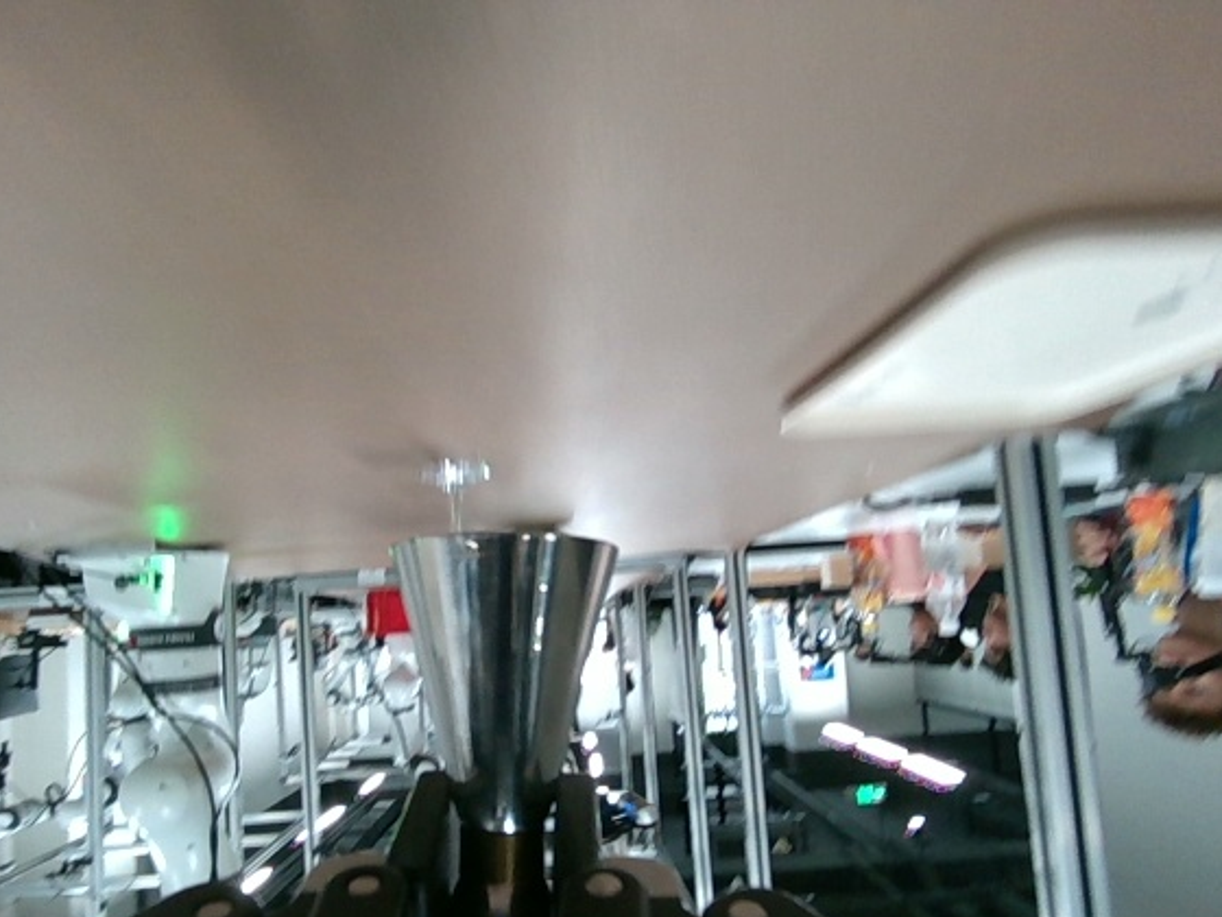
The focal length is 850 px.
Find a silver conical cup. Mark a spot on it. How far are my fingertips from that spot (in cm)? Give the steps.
Where the fingertips would meet: at (503, 853), depth ~ 16.4 cm
Silver conical cup: at (502, 605), depth ~ 13.8 cm
Forward = object depth - fingertip depth = 13.8 - 16.4 = -2.6 cm
Right of the fingertips ~ 0.2 cm
Down from the fingertips ~ -5.0 cm
Straight-line distance = sqrt(forward**2 + right**2 + down**2) = sqrt((-2.6)**2 + 0.2**2 + (-5.0)**2) = 5.6 cm
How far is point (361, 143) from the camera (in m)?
0.239
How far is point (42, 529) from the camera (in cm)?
94.3
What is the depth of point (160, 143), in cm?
23.2
